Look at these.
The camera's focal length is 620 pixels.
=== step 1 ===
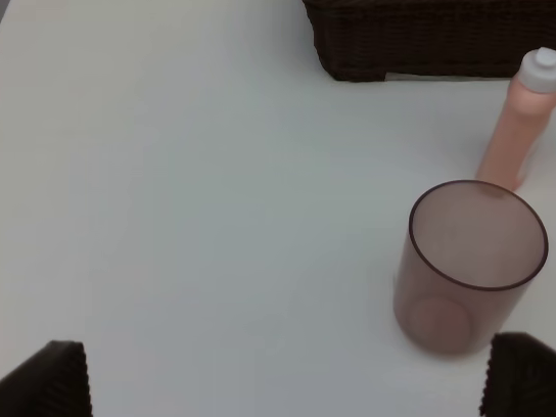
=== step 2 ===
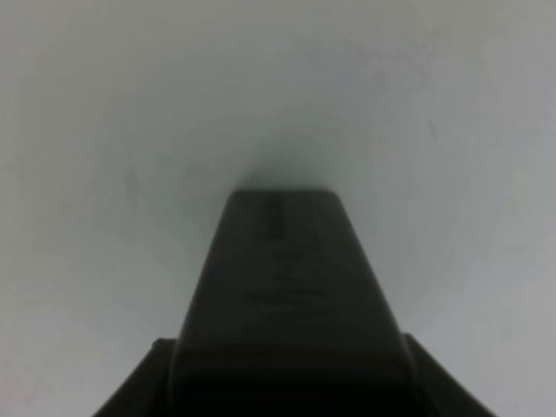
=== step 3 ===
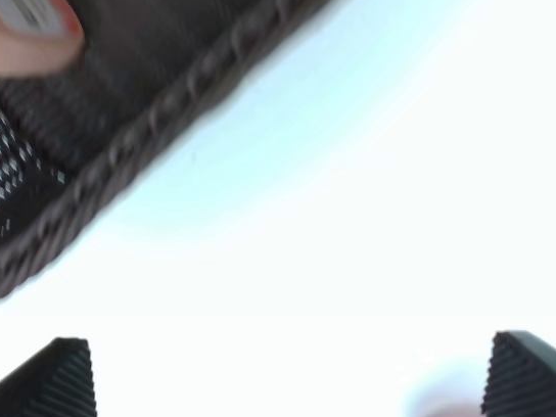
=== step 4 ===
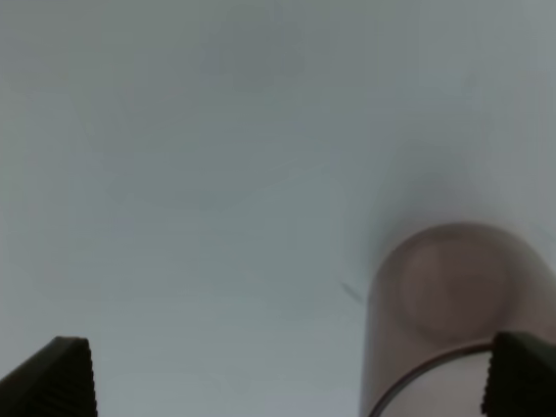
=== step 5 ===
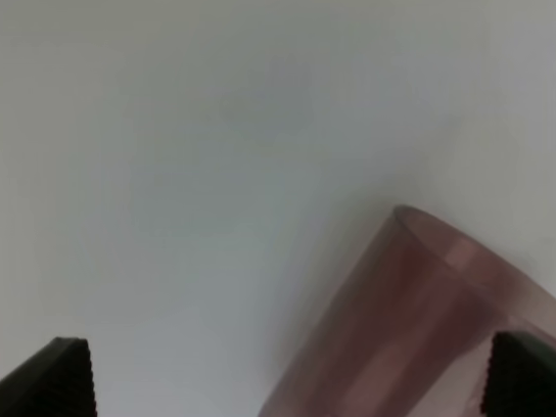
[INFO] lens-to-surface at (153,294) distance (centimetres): 22
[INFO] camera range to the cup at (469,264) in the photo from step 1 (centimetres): 39
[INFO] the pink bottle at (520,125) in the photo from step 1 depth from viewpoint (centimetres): 41
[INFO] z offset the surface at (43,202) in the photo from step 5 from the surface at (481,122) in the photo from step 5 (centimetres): 3
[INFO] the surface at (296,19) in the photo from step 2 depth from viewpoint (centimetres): 16
